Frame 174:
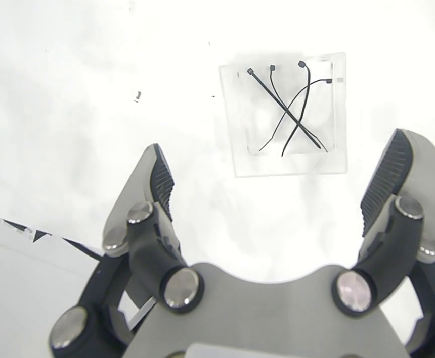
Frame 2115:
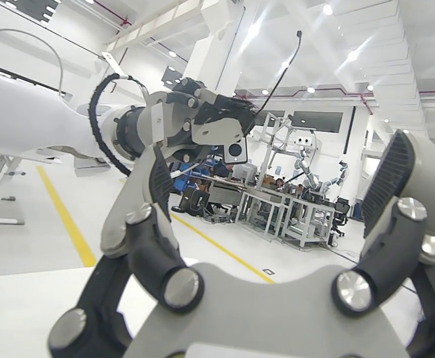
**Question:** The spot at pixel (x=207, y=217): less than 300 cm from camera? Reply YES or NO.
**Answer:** NO

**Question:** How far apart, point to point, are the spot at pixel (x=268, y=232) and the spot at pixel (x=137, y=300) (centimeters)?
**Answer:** about 396.4 cm

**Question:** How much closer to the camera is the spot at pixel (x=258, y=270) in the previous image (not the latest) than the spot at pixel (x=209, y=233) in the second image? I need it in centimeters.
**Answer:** 331.0 cm

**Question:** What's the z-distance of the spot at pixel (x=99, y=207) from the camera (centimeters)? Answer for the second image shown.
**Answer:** about 351.9 cm

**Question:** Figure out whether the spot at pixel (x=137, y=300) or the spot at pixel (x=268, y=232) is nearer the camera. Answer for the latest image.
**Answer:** the spot at pixel (x=137, y=300)

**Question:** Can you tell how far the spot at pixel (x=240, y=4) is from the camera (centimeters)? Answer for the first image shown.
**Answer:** about 16.2 cm

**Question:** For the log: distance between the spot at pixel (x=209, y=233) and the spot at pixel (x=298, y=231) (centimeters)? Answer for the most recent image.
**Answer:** about 163.7 cm

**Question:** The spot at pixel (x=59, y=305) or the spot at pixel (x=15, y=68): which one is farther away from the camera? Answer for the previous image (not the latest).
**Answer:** the spot at pixel (x=59, y=305)

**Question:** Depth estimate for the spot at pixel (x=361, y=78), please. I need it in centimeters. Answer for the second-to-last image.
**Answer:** about 15.7 cm

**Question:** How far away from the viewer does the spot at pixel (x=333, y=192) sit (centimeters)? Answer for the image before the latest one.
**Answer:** about 21.7 cm

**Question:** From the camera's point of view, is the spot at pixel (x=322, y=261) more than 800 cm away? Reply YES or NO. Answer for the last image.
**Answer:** NO

